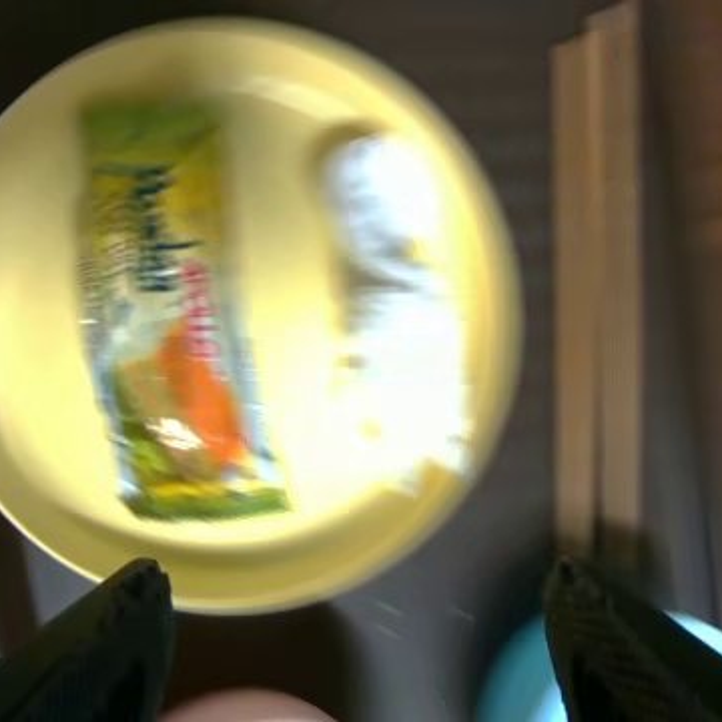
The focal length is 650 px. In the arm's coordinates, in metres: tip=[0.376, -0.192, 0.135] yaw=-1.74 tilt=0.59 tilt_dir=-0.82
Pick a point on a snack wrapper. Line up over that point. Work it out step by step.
Snack wrapper: at (163, 333)
Spot straight below the gripper: (207, 467)
Gap right in the image ~ -0.014 m
Gap up in the image ~ 0.042 m
Image right, in the arm's axes = (cos(yaw), sin(yaw)) = (cos(-1.74), sin(-1.74)) = (-0.168, -0.986)
Image up, in the arm's axes = (-sin(yaw), cos(yaw)) = (0.986, -0.168)
Move = gap right * image right + gap up * image up = -0.014 * (-0.168, -0.986) + 0.042 * (0.986, -0.168) = (0.044, 0.007) m
Goal = tip + move = (0.376, -0.192) + (0.044, 0.007) = (0.420, -0.185) m
Length of the move = sqrt(0.044**2 + 0.007**2) = 0.045 m
Already lined up (within 0.02 m)? 0.045 >= 0.02, so no
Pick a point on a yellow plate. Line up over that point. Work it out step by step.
Yellow plate: at (301, 91)
Spot straight below the gripper: (207, 467)
Gap right in the image ~ 0.030 m
Gap up in the image ~ 0.125 m
Image right, in the arm's axes = (cos(yaw), sin(yaw)) = (cos(-1.74), sin(-1.74)) = (-0.168, -0.986)
Image up, in the arm's axes = (-sin(yaw), cos(yaw)) = (0.986, -0.168)
Move = gap right * image right + gap up * image up = 0.030 * (-0.168, -0.986) + 0.125 * (0.986, -0.168) = (0.118, -0.051) m
Goal = tip + move = (0.376, -0.192) + (0.118, -0.051) = (0.494, -0.243) m
Length of the move = sqrt(0.118**2 + (-0.051)**2) = 0.129 m
Already lined up (within 0.02 m)? 0.129 >= 0.02, so no
